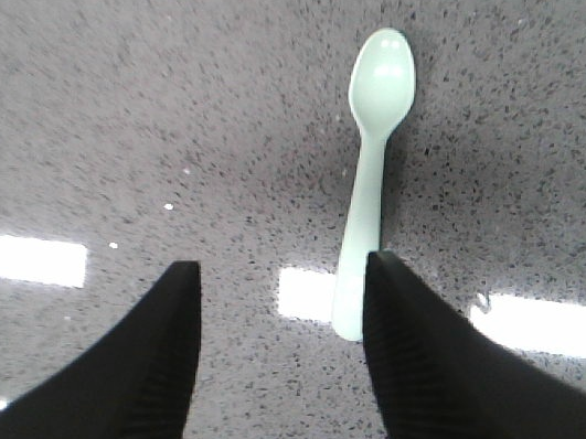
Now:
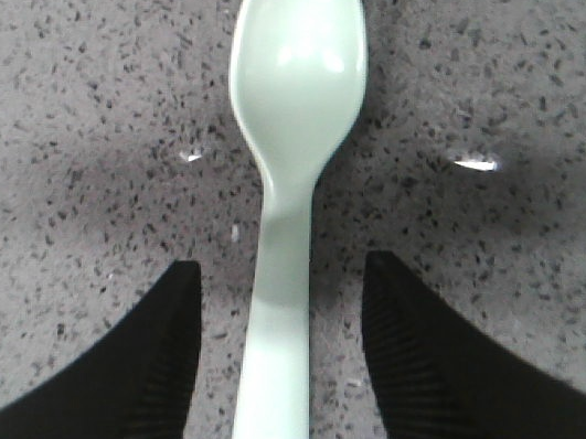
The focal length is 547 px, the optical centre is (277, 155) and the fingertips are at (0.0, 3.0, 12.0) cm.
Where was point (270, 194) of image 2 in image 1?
[365, 144]
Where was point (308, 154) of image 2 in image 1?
[384, 125]
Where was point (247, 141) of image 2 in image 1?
[355, 120]
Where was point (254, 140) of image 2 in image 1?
[358, 119]
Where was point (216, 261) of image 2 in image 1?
[333, 186]
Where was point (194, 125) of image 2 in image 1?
[329, 115]
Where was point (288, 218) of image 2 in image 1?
[373, 158]
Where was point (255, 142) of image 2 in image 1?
[359, 120]
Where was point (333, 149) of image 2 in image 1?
[397, 124]
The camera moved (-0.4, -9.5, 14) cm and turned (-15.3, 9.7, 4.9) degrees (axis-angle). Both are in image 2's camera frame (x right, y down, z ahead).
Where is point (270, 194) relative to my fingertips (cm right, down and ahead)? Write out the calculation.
Match in image 1: (365, 144)
Lens distortion: small
Without the rotation = (365, 144) rotated by (15.3, -9.7, -4.9) degrees = (265, -9)
Disparity in y = -9 − 194 = -203 px
Pixels from centre = -9 − 155 = -164 px
Depth = (focal length × move down − pixels from centre × move ahead) ÷ disparity = (547 × (-9.5) − (-164) × 14) ÷ (-203) = (-5196.5 − (-2296)) ÷ (-203) = -2900.5 ÷ (-203) = 14.3 cm
Right of the camera = (x − centre x) × depth ÷ focal length = (270 − 277) × 14.3 ÷ 547 = -0.2 cm
Down from the camera = (y − centre y) × depth ÷ focal length = (194 − 155) × 14.3 ÷ 547 = 1.0 cm
Offset = (right, down, depth) − fingertips = (-0.2, 1.0, 14.3) − (0.0, 3.0, 12.0) = (-0.2, -2.0, 2.3) cm
Between the fingers? no
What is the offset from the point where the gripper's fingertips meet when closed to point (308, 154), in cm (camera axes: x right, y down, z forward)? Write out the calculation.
Match in image 1: (384, 125)
Lens distortion: small
Without the rotation = (384, 125) rotated by (15.3, -9.7, -4.9) degrees = (283, -31)
Disparity in y = -31 − 154 = -185 px
Pixels from centre = -31 − 155 = -186 px
Depth = (focal length × move down − pixels from centre × move ahead) ÷ disparity = (547 × (-9.5) − (-186) × 14) ÷ (-185) = (-5196.5 − (-2604)) ÷ (-185) = -2592.5 ÷ (-185) = 14.0 cm
Right of the camera = (x − centre x) × depth ÷ focal length = (308 − 277) × 14.0 ÷ 547 = 0.8 cm
Down from the camera = (y − centre y) × depth ÷ focal length = (154 − 155) × 14.0 ÷ 547 = 0.0 cm
Offset = (right, down, depth) − fingertips = (0.8, 0.0, 14.0) − (0.0, 3.0, 12.0) = (0.8, -3.0, 2.0) cm
Between the fingers? no
